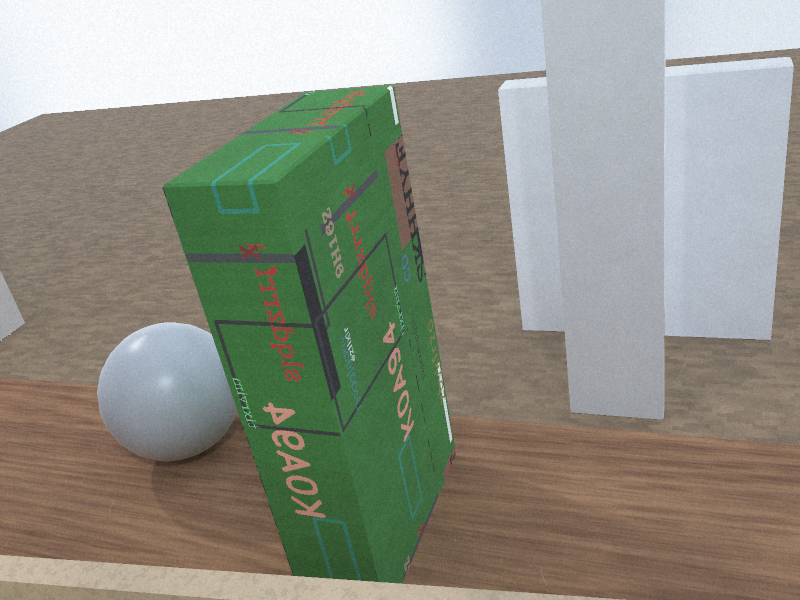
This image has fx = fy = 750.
depth from camera for the ball at (166, 392)
Report lengths in cm. Round it. about 33 centimeters
Depth comparison between the spot at (281, 325) and the spot at (271, 536): which is farther? the spot at (271, 536)
Estimate how far from the lens the box at (325, 326) is. Report lengths in cm. Round it. about 22 centimeters
